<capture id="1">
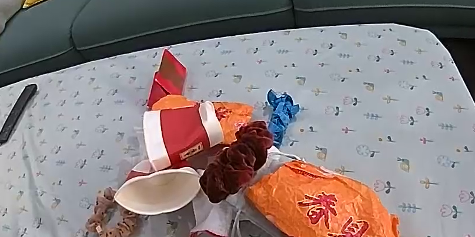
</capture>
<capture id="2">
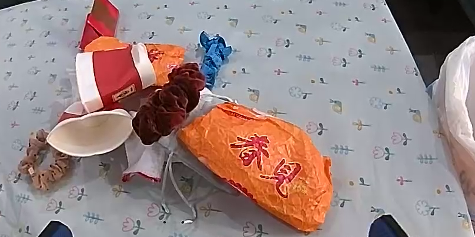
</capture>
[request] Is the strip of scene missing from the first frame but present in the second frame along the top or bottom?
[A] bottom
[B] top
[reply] A
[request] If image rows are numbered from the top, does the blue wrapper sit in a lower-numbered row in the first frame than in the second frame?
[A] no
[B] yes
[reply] A
